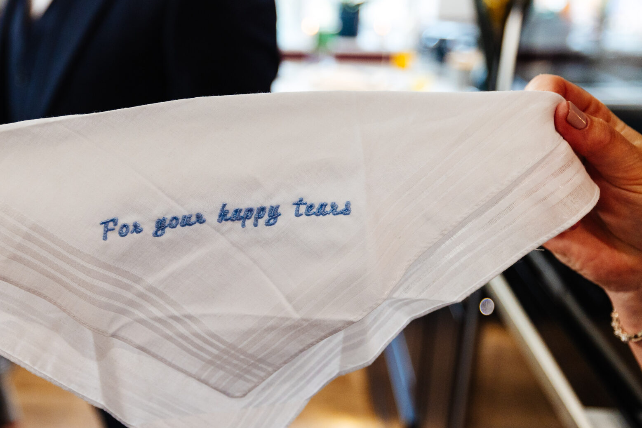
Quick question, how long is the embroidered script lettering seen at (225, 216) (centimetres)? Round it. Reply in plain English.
I'd say 10 centimeters.
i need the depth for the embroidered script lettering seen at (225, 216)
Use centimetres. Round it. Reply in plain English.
Depth: 32 centimeters.
